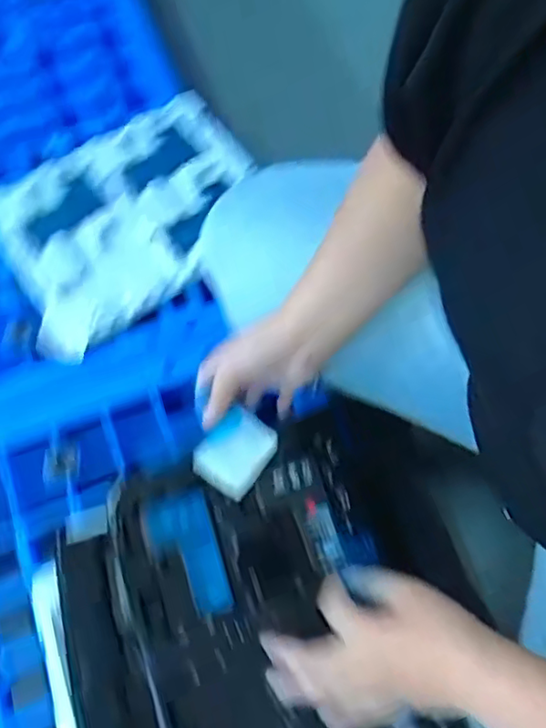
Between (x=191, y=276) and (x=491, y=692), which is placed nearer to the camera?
(x=491, y=692)

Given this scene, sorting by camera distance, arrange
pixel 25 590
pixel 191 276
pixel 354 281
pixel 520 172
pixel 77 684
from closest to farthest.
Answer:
1. pixel 520 172
2. pixel 354 281
3. pixel 77 684
4. pixel 25 590
5. pixel 191 276

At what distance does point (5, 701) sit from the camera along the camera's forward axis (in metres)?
0.525

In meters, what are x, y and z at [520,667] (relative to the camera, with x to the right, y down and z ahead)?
(0.143, 0.175, 0.364)

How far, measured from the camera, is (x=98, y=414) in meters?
0.607

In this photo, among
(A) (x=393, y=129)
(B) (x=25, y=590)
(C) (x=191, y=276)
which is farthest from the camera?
(C) (x=191, y=276)

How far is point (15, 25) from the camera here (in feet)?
2.611

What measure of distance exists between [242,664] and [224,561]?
0.077m

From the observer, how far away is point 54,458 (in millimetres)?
588

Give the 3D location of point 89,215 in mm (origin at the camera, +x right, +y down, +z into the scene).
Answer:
(-206, -167, 680)

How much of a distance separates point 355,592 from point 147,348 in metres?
0.319

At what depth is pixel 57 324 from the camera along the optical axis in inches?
24.87

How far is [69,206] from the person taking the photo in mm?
686

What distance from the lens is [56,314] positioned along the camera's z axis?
0.638 meters

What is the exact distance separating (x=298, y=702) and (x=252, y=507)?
0.493ft

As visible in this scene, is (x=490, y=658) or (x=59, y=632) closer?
(x=490, y=658)

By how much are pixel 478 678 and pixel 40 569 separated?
372 millimetres

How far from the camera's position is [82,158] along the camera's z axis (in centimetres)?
70.3

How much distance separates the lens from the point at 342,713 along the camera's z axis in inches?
17.62

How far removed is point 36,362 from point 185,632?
30.7 centimetres

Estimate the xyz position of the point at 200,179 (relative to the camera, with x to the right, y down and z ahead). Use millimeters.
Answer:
(-84, -214, 701)

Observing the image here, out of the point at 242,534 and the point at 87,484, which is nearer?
the point at 242,534

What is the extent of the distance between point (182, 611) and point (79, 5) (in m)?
0.797
